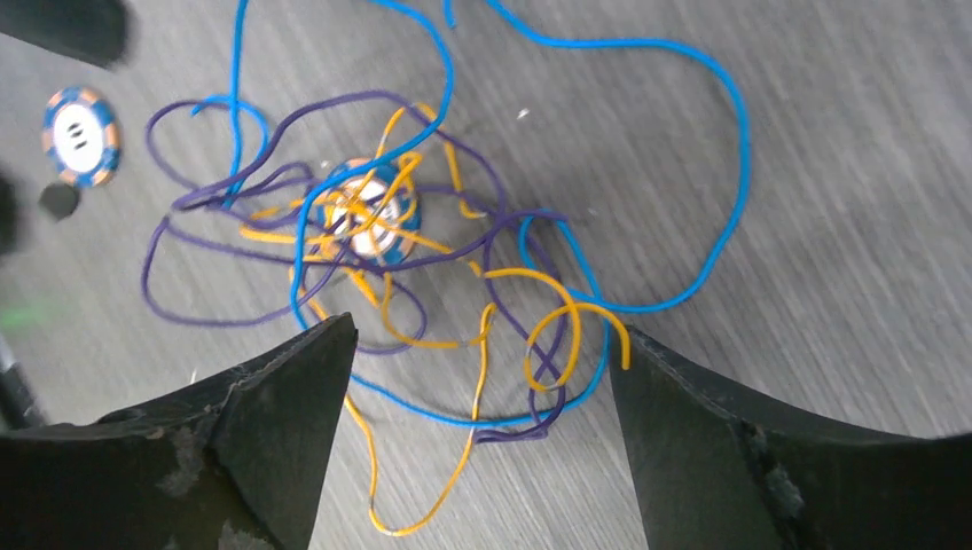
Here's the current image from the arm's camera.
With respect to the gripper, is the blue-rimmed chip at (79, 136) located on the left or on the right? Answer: Left, I think.
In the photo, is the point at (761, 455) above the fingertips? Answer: No.
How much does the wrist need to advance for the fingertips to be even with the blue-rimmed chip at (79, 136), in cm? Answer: Looks like 9.4 centimeters.
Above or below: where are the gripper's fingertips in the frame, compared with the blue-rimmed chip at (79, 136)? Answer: The gripper's fingertips appear below the blue-rimmed chip at (79, 136) in the frame.
